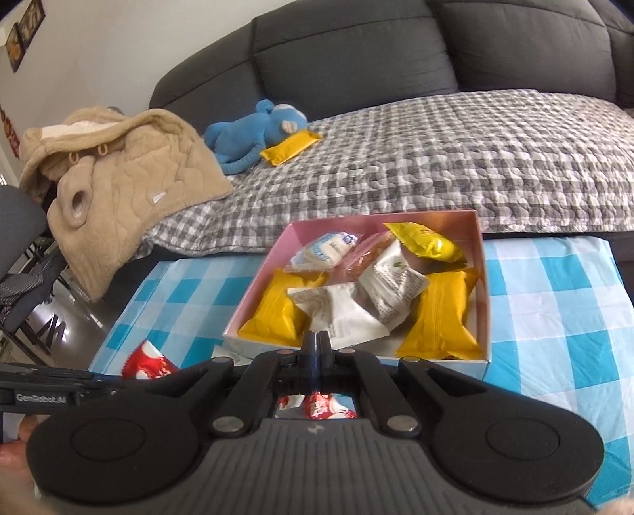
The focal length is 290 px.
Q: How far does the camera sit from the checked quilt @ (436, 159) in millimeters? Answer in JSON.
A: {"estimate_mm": 363}
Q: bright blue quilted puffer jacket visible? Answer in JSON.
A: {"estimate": false}
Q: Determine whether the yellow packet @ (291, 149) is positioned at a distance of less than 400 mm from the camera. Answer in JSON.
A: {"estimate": false}
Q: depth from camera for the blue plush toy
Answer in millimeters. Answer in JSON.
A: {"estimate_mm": 671}
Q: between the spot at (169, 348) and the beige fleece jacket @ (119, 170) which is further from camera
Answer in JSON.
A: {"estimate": "beige fleece jacket @ (119, 170)"}
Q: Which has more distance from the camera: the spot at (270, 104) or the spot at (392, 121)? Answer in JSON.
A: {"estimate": "spot at (270, 104)"}
